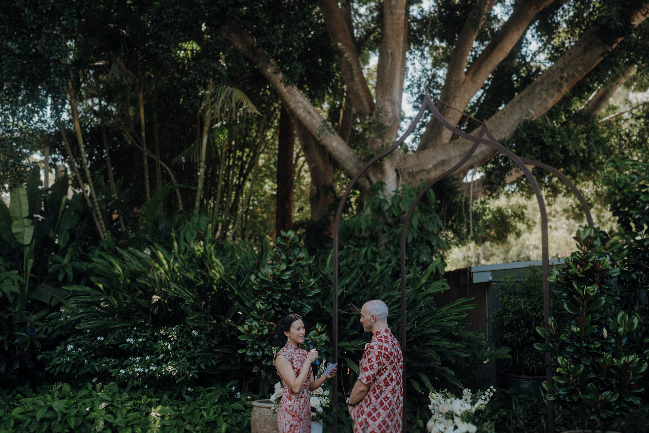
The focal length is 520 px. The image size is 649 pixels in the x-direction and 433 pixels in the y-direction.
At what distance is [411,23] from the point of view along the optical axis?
38.4 feet

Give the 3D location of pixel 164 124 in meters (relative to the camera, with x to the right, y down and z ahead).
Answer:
(-3.69, -2.13, 12.03)

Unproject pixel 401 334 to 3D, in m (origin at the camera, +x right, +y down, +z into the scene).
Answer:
(0.90, 1.38, 6.12)

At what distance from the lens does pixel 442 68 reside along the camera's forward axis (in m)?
12.0

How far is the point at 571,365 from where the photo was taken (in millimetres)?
3891

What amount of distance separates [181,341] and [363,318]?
10.7ft

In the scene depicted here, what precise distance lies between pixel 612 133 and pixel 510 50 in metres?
3.47

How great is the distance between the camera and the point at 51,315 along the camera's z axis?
283 inches

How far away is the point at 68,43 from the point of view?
8657 mm

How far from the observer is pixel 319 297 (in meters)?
6.41

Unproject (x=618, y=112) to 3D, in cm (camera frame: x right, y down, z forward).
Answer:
(761, -270, 1367)

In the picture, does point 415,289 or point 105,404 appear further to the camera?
point 415,289

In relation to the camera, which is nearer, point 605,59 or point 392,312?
point 392,312

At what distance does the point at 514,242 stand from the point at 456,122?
25.9 metres

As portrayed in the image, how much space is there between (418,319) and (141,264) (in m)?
3.89

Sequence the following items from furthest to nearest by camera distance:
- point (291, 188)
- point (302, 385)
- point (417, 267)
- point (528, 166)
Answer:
point (291, 188)
point (528, 166)
point (417, 267)
point (302, 385)

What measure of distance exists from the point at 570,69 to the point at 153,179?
9013 mm

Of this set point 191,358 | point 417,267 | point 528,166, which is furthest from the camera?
point 528,166

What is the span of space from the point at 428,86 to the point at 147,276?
7558 mm

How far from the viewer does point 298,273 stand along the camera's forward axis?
523cm

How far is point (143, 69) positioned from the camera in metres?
9.91

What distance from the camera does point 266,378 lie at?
566 cm

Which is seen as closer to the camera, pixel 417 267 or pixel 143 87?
pixel 417 267
